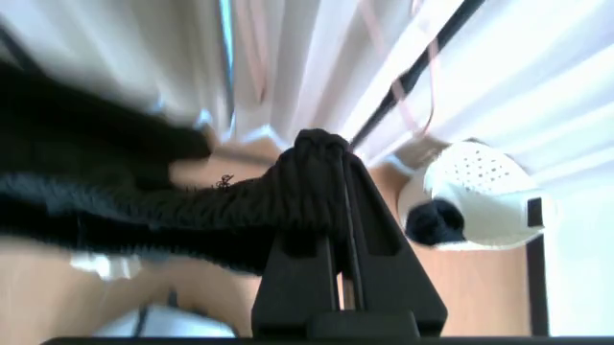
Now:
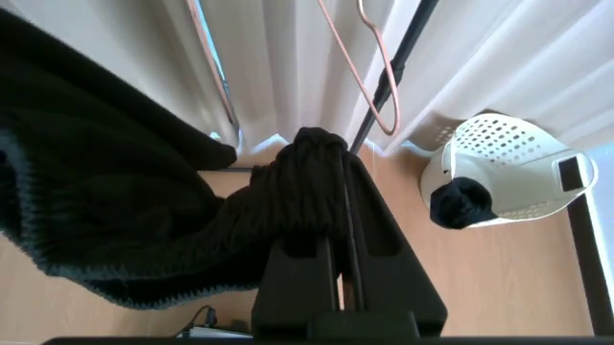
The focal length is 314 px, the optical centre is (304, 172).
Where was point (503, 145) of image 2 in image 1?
[480, 175]
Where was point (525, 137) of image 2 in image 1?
[501, 171]
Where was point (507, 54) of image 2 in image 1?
[502, 89]
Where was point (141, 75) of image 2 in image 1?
[146, 40]
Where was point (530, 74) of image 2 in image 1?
[518, 112]
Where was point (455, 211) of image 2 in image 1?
[429, 229]
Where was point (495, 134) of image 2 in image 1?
[475, 164]
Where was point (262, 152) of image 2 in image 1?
[250, 144]
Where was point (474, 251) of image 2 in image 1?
[437, 271]
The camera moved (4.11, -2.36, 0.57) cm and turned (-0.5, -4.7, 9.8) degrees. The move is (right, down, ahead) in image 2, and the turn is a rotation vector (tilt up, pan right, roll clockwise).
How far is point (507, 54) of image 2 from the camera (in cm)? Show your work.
Match in image 1: (502, 89)
Lens distortion: small
Corrected for the turn = (502, 89) rotated by (0.5, 4.7, -9.8) degrees = (522, 45)
Shift in x = 522 - 507 = 15 px
Pixels from centre = 522 - 304 = 218 px
Depth = (focal length * move right - pixels from centre * move ahead) / shift = (314 * 4.11 - 218 * 0.57) / 15 = (1290.54 - 124.26) / 15 = 1166.28 / 15 = 77.8 cm
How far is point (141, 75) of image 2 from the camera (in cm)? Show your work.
Match in image 1: (146, 40)
Lens distortion: small
Corrected for the turn = (146, 40) rotated by (0.5, 4.7, -9.8) degrees = (157, 68)
Shift in x = 157 - 141 = 16 px
Pixels from centre = 157 - 304 = -147 px
Depth = (focal length * move right - pixels from centre * move ahead) / shift = (314 * 4.11 - (-147) * 0.57) / 16 = (1290.54 - (-83.79)) / 16 = 1374.33 / 16 = 85.9 cm
